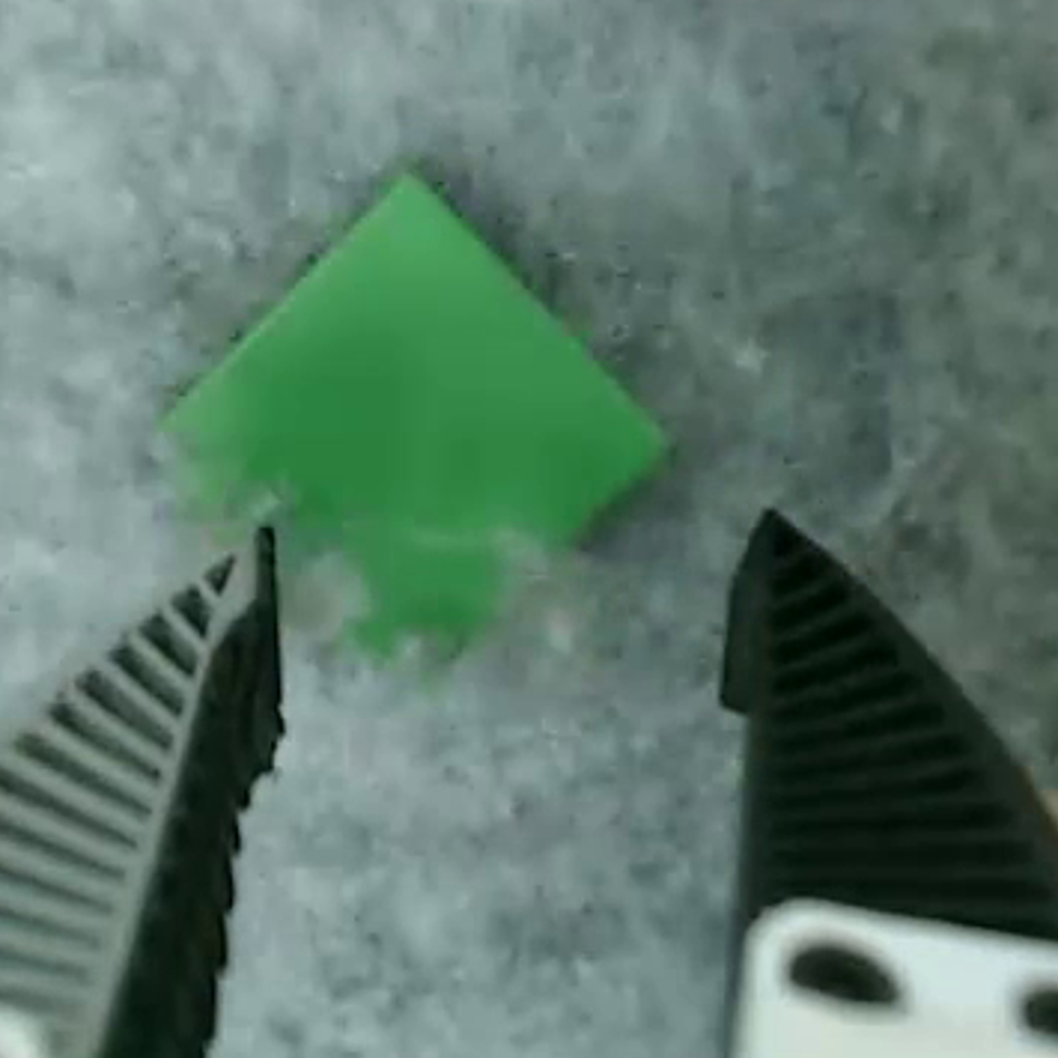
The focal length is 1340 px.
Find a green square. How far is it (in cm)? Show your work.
Location: (415, 418)
Opposite edges: (276, 307), (520, 551)
Size in pixels = √((520 - 276)² + (551 - 307)²) = 345 px
True size ≈ 3.4 cm
Depth = focal length × true size / size in pixels = 1340 × 3.4 / 345 = 13.2 cm
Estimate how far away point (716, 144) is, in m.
0.134
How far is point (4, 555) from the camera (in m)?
0.142
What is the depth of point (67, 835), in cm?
8.8
